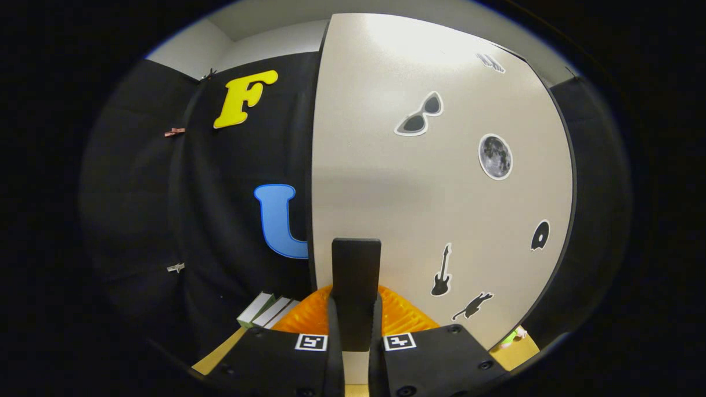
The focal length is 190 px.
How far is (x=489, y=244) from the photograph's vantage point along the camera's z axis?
14.0cm

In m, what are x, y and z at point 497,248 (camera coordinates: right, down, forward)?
(0.141, 0.054, 0.139)

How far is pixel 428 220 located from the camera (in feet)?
0.47

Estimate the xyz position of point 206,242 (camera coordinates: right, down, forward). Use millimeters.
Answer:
(-666, 221, 651)

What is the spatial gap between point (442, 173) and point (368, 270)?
102mm

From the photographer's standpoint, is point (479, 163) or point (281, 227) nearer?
point (479, 163)

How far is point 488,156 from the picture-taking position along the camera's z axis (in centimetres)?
13.7

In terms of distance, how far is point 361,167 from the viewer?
145mm

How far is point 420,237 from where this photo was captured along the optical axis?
0.470 feet

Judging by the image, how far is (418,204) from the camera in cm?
14.3

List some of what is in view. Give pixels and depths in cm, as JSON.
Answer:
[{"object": "dark upright handle", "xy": [356, 278], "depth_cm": 11.1}, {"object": "guitar", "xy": [442, 276], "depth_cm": 14.4}, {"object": "cabinet door", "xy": [432, 180], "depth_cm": 14.1}, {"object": "moon", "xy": [495, 157], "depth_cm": 13.6}]

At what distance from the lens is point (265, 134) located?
630mm

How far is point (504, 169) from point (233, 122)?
0.88 m

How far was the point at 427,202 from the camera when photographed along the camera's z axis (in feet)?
0.47

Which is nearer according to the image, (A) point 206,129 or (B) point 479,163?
(B) point 479,163

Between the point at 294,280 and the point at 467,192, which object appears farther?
the point at 294,280

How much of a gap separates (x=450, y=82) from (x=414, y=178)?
4.93 inches

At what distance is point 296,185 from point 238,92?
0.60m
